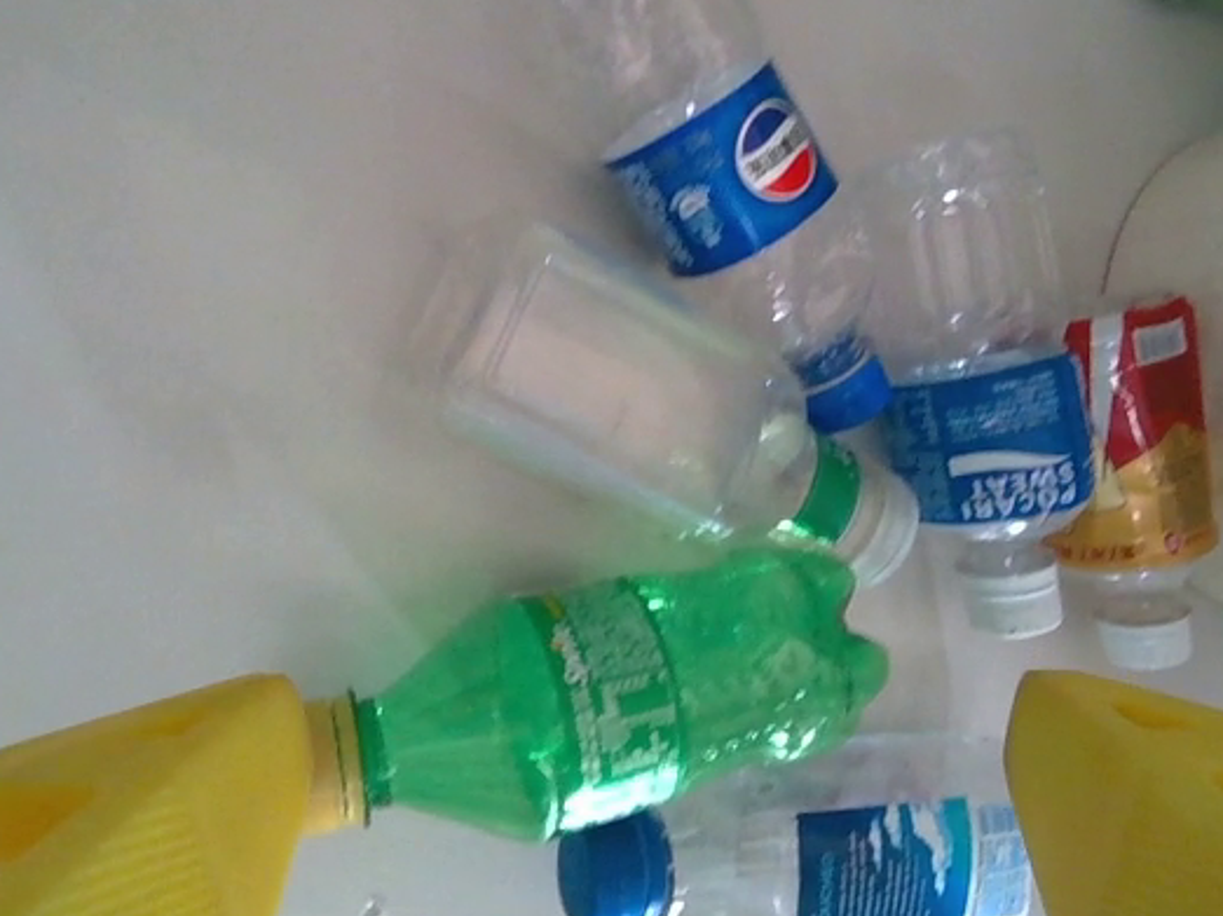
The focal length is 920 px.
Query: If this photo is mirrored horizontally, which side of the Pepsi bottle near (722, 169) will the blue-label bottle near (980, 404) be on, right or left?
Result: left
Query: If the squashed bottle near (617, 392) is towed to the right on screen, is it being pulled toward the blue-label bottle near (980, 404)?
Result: yes
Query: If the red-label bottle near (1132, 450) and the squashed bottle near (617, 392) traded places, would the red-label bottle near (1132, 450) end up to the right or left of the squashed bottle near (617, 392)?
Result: left
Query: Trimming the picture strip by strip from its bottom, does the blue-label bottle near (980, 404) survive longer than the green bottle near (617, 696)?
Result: yes
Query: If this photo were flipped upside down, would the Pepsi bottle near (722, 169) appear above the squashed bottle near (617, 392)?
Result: no
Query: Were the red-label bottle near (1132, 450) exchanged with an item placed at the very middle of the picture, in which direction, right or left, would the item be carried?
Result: right
